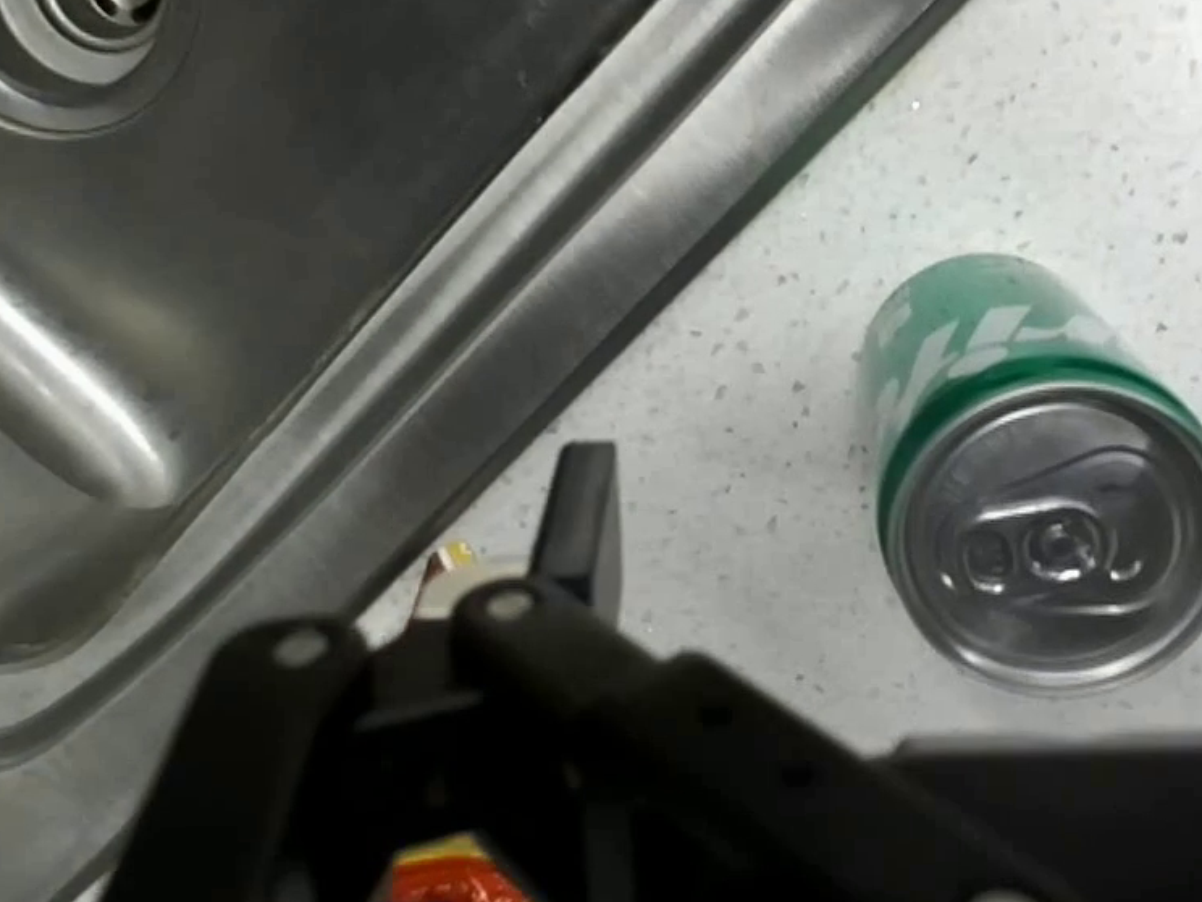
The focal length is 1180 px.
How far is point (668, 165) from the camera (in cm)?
27.4
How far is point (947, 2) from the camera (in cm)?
26.3
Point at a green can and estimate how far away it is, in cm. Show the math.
Position in the image: (1050, 484)
Opposite edges: (905, 601), (1145, 367)
Size in the image = sqrt((1145 - 905)**2 + (601 - 367)**2) = 335 px
Real size ~ 5.3 cm
Depth = focal length * real size / size in the image = 1180 * 5.3 / 335 = 18.7 cm
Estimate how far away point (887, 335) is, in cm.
25.1
